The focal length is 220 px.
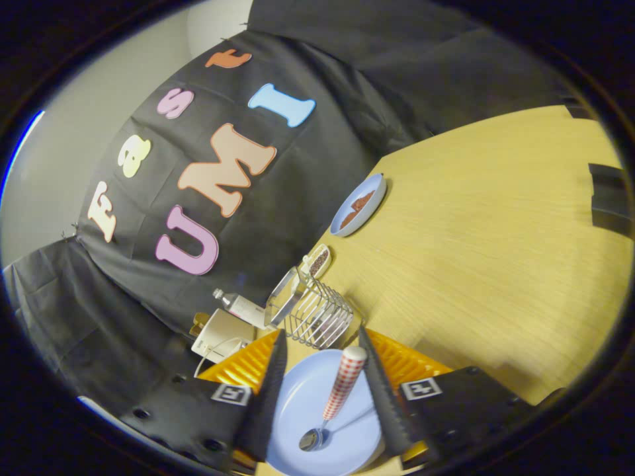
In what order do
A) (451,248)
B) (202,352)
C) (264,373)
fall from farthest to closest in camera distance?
(202,352)
(451,248)
(264,373)

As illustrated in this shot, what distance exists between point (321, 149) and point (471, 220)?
0.714 m

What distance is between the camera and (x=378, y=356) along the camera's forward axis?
9.9cm

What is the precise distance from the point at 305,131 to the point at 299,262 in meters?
0.615

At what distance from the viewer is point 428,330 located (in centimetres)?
15.4

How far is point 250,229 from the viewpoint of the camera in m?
0.884

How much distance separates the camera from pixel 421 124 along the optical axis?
0.720 meters

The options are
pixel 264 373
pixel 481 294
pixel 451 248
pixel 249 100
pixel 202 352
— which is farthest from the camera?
pixel 249 100

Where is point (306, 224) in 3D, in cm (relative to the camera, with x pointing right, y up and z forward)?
(-4.5, 6.5, 89.7)

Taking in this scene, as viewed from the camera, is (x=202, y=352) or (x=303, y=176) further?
(x=303, y=176)

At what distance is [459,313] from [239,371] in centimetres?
16.5

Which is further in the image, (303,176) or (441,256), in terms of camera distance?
(303,176)

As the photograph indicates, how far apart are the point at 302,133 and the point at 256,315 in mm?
757

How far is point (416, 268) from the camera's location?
22.8cm

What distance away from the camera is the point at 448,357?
0.380 feet

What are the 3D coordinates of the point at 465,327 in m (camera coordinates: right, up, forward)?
(0.114, -0.078, 0.124)

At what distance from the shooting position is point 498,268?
13.1 centimetres

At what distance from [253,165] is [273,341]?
83.9 centimetres

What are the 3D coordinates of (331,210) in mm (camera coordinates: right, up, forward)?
(54, 127, 862)

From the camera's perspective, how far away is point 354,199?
0.587 meters

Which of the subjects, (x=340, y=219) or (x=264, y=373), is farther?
(x=340, y=219)

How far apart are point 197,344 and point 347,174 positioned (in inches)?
33.03

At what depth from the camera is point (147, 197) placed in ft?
2.567
